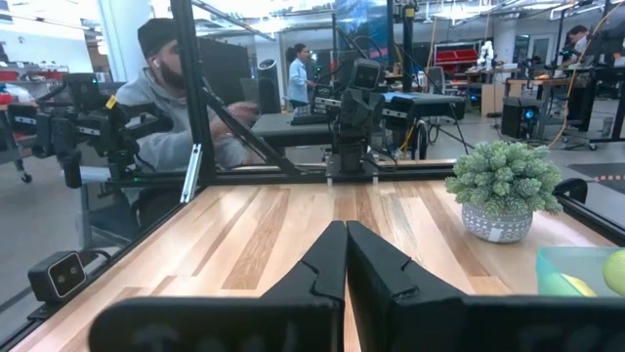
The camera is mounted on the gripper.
What's the 3D distance the point at (139, 187) to the point at (445, 161)? Report lengths in metres. -> 0.8
Pick the farther one: the point at (38, 166) or the point at (591, 44). -> point at (38, 166)
Distance from the point at (38, 166) to the point at (105, 148)? Report lengths in metres. -> 5.1
